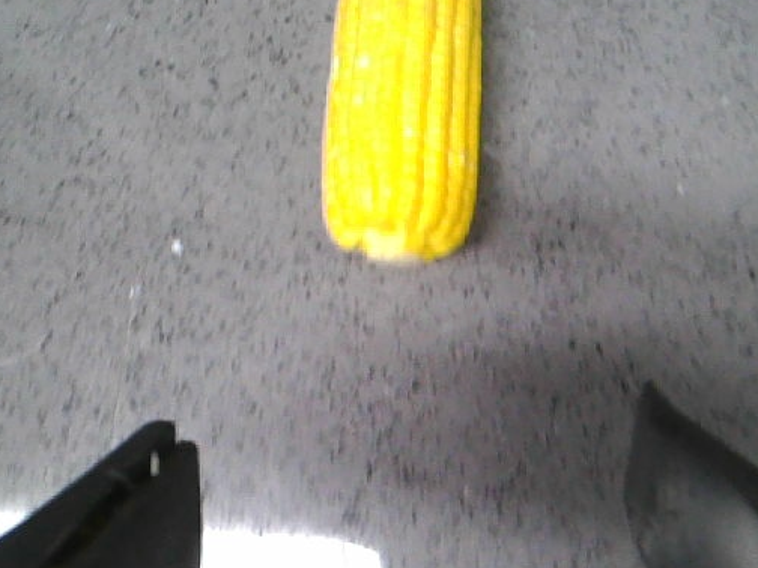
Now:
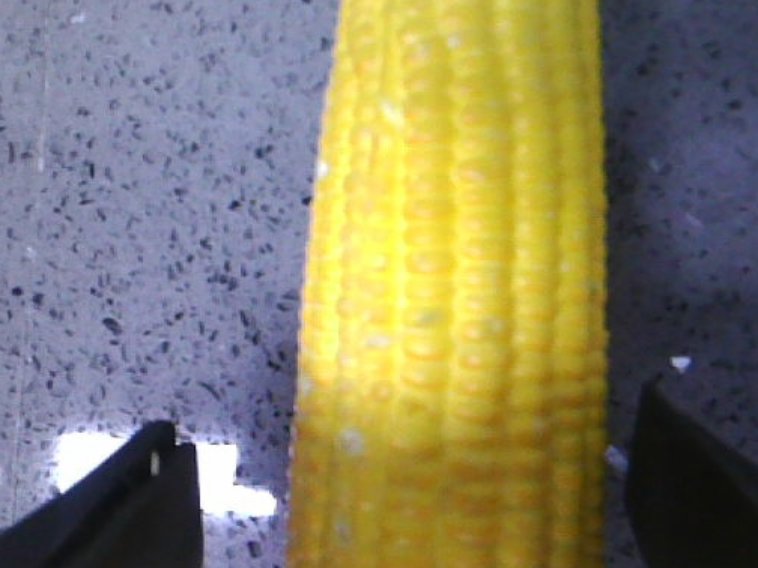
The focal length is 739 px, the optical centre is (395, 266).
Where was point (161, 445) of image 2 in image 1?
on the gripper
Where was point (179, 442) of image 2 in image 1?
on the gripper
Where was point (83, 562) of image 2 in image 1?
on the gripper
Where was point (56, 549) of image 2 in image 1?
on the gripper
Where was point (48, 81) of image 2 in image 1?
out of view
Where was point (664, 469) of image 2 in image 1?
on the gripper
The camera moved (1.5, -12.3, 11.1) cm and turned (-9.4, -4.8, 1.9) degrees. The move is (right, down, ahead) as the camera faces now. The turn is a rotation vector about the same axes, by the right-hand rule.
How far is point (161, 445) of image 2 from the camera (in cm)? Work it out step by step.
In image 1: it moves with the camera, so can't triangulate
Depth by eye ≈ 10.3 cm
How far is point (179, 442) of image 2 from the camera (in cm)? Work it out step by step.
In image 1: it moves with the camera, so can't triangulate
Depth by eye ≈ 10.8 cm
